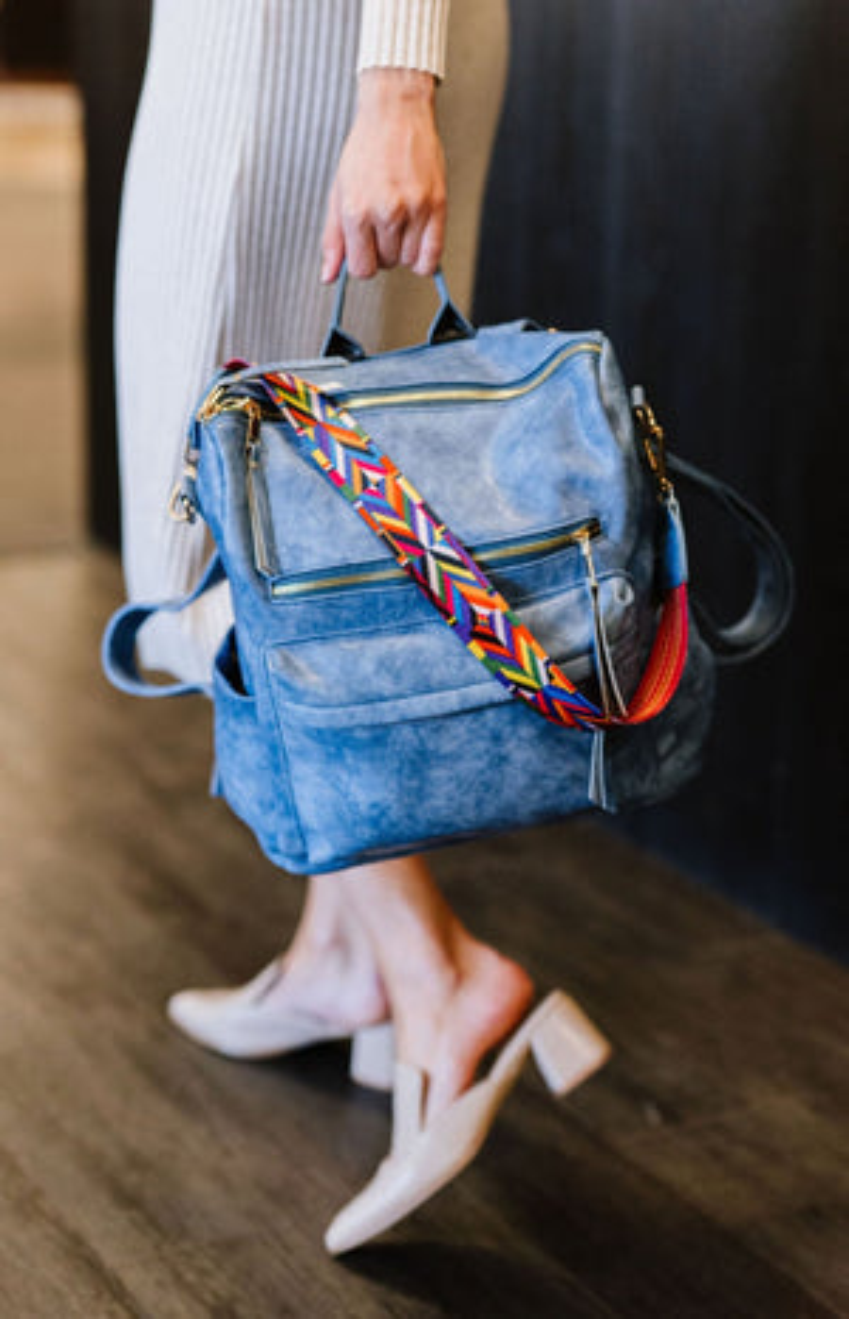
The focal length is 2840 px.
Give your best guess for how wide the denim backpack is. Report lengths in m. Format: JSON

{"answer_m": 0.36}

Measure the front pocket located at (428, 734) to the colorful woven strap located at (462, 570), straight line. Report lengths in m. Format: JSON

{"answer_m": 0.11}

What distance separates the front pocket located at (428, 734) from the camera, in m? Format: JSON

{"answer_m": 1.81}

